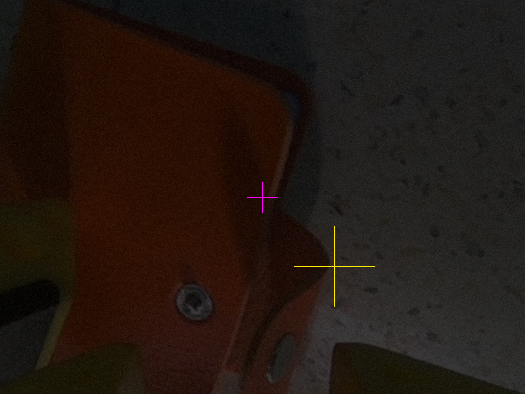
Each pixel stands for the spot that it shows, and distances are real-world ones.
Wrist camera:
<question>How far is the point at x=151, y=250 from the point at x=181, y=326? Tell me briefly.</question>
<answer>Around 1.7cm.</answer>
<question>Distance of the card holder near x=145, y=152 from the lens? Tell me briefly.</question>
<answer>Somewhere near 12.9cm.</answer>
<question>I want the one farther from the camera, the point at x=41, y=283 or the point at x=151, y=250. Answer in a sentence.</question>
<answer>The more distant is the point at x=151, y=250.</answer>
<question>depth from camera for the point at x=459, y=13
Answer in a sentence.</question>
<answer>The point at x=459, y=13 sits about 12.5cm away.</answer>
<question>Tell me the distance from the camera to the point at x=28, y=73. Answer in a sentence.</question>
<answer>The camera is 13.6cm from the point at x=28, y=73.</answer>
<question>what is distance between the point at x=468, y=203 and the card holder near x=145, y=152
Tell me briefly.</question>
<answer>About 6.7cm apart.</answer>
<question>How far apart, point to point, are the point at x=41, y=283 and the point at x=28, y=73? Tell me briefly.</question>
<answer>About 5.3cm, straight-line.</answer>
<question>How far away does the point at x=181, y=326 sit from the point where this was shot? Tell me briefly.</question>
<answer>13.3cm from the camera.</answer>
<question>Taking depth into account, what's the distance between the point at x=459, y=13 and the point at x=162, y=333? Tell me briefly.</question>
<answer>Estimated: 8.9cm.</answer>
